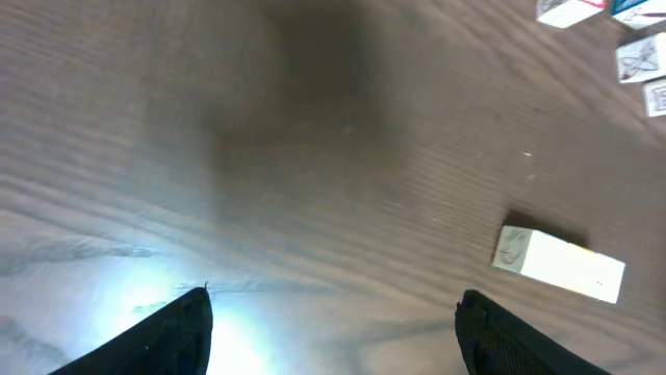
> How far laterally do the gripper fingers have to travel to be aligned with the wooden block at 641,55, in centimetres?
24.4 to the right
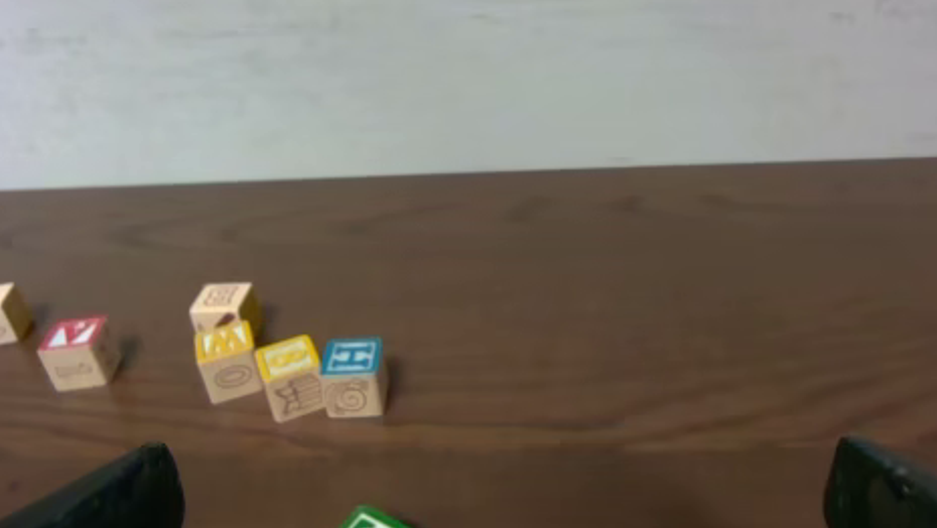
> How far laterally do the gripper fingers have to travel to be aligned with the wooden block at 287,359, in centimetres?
10.7 to the left
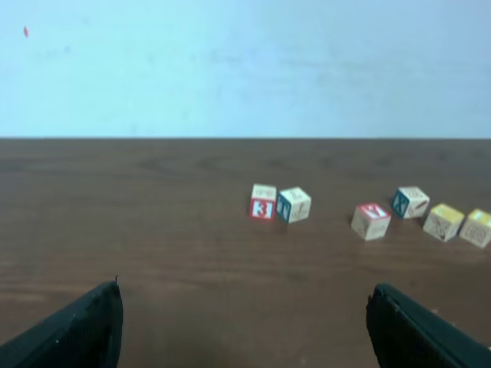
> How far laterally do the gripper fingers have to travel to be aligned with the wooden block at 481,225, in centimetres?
27.8 to the right
